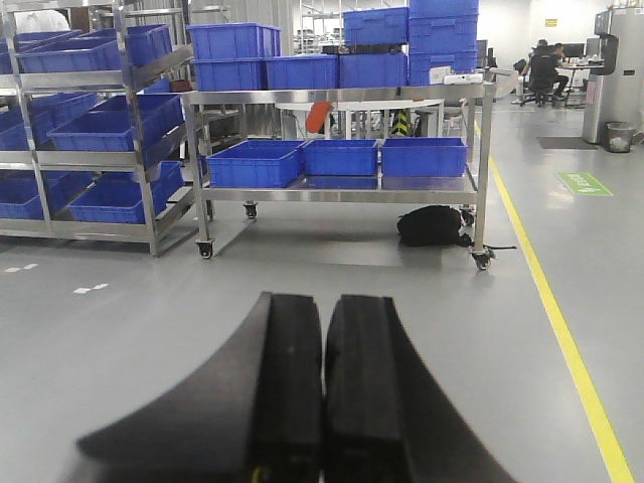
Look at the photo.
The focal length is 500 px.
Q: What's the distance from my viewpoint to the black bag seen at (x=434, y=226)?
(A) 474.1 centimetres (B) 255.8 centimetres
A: (B)
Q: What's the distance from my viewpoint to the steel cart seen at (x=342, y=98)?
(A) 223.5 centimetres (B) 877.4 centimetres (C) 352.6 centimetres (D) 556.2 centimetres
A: (A)
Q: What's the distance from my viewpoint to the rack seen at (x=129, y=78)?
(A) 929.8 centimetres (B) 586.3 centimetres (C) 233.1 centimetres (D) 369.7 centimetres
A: (C)
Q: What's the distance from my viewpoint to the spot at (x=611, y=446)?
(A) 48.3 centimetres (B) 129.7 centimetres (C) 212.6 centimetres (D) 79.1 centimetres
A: (B)
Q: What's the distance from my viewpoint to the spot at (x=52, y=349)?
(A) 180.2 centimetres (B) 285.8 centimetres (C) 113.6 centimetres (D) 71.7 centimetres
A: (A)
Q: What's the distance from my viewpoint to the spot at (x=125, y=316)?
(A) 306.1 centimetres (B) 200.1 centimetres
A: (B)
